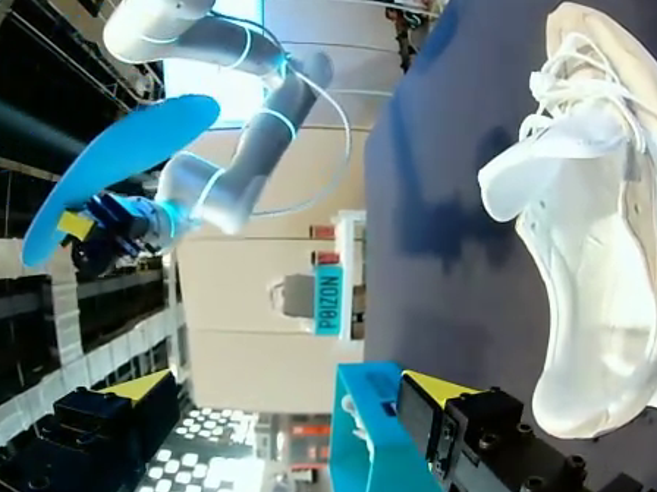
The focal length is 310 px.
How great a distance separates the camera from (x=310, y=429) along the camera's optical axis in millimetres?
3728

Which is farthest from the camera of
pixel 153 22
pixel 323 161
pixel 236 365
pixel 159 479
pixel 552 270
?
pixel 159 479

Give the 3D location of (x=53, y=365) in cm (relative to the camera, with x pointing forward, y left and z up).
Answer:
(374.0, 504.8, -221.7)

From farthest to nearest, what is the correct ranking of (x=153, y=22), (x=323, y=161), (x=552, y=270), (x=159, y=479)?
1. (x=159, y=479)
2. (x=323, y=161)
3. (x=153, y=22)
4. (x=552, y=270)

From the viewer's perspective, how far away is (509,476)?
4.2 centimetres

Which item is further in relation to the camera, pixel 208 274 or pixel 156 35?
pixel 208 274

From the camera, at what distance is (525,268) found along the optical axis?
285mm

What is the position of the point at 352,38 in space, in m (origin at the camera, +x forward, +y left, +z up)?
(2.177, -0.257, 1.733)

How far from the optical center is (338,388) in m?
0.671

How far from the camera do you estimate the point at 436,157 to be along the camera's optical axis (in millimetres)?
504

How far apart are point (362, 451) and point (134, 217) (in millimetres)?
748

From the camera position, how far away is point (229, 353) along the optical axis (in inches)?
93.51

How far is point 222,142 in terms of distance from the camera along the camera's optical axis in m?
2.022

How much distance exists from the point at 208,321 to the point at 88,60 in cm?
614.8

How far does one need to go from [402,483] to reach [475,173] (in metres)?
0.433

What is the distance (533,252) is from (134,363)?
8.419 m

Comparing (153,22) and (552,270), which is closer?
(552,270)

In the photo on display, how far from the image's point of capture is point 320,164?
2.135 metres

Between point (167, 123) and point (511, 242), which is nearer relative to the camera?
point (167, 123)

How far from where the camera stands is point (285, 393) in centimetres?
248.1

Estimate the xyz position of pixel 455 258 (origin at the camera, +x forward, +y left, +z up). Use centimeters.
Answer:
(44.8, -19.5, -1.7)

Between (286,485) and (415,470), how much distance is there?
6.981m

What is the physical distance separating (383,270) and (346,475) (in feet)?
1.785
